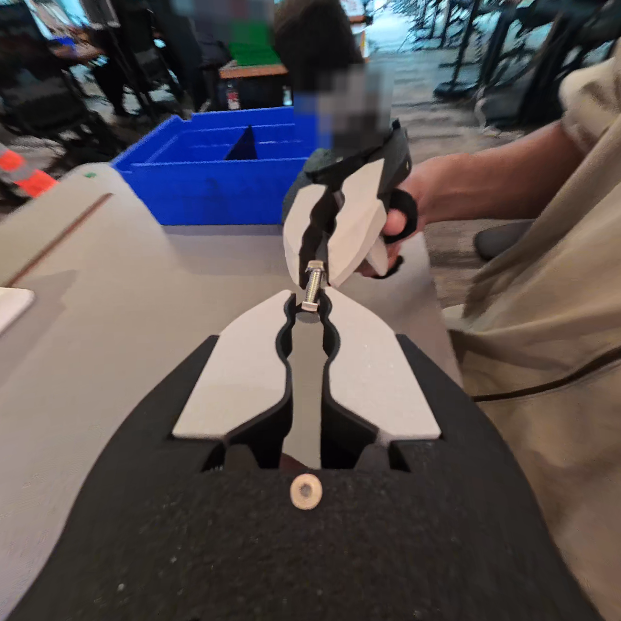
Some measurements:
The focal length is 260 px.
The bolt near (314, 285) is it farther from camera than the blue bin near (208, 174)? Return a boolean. false
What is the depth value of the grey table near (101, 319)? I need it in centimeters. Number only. 31.9
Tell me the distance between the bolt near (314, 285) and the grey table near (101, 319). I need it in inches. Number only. 12.4
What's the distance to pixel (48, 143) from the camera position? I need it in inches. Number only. 110.7
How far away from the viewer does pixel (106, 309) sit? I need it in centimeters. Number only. 32.9
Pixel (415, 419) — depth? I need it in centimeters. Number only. 6.6
